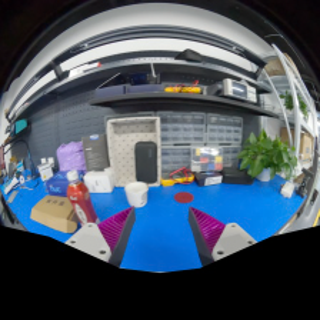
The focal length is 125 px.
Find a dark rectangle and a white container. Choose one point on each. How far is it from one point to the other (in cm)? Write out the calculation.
Dark rectangle: pixel (146, 161), depth ≈ 61.1 cm
White container: pixel (99, 182), depth ≈ 56.7 cm
Difference in the image plane ≈ 26.2 cm
Depth difference = 61.1 - 56.7 = 4.4 cm
Straight-line distance = √(difference in the image plane² + depth difference²) = √(26.2² + 4.4²) = 26.6 cm
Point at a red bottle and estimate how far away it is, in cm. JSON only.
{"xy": [77, 197], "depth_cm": 25.8}
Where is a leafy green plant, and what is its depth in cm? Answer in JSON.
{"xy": [264, 153], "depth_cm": 49.0}
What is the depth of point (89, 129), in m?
0.793
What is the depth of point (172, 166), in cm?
73.3
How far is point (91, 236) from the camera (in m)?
0.072
